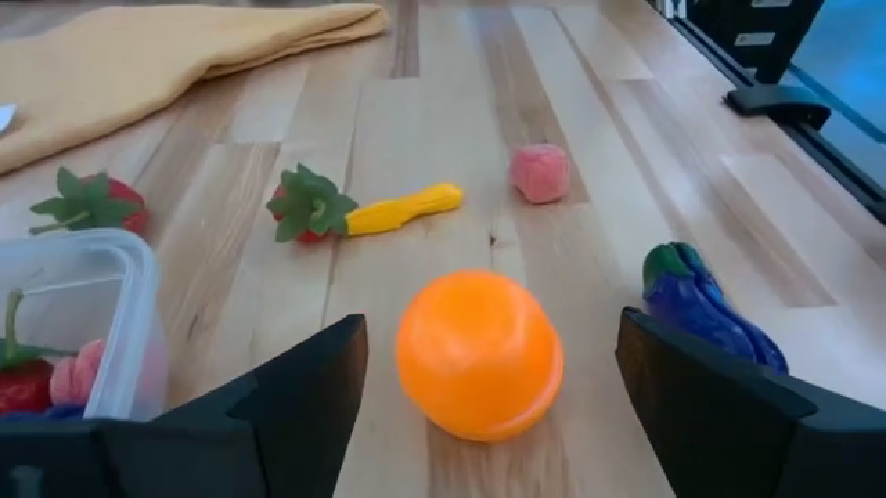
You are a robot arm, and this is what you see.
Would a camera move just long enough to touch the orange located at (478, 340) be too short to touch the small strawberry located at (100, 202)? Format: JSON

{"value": "yes"}

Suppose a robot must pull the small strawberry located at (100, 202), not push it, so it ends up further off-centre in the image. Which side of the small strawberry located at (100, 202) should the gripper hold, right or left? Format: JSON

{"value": "left"}

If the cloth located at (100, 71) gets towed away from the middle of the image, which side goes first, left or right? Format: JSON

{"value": "left"}

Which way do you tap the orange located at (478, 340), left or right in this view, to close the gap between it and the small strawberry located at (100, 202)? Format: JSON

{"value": "left"}

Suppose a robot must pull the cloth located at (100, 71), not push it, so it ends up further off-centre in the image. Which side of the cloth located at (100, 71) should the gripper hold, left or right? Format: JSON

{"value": "left"}

